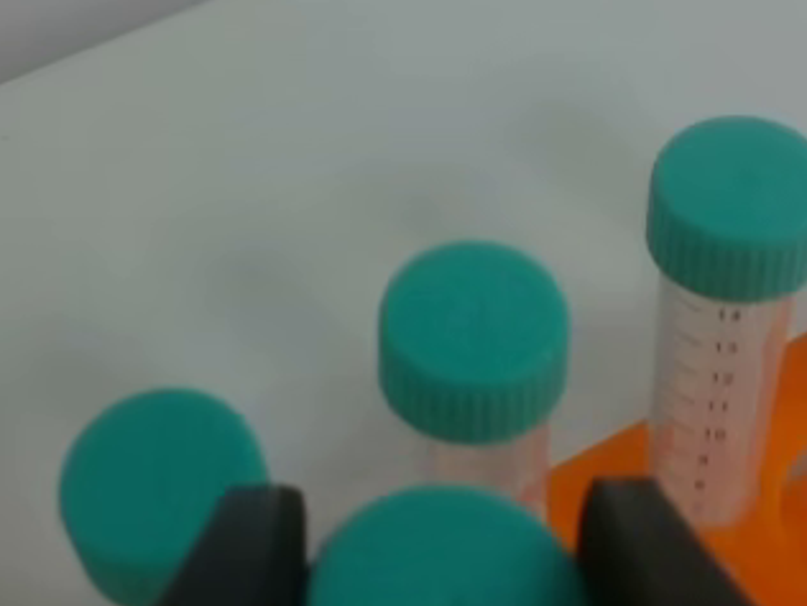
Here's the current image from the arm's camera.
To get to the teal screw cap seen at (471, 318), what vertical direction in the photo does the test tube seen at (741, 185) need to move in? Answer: Down.
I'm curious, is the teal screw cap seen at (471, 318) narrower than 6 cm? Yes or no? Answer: Yes.
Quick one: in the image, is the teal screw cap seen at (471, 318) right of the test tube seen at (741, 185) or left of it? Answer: Left.
